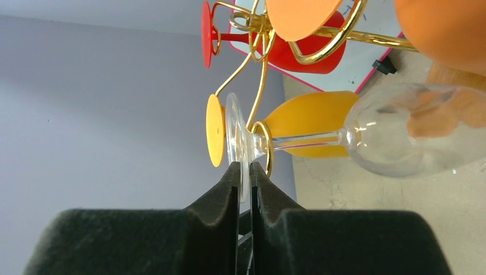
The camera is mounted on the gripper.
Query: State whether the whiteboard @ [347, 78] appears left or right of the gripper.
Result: Right
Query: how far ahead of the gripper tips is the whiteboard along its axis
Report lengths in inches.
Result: ~12.6 in
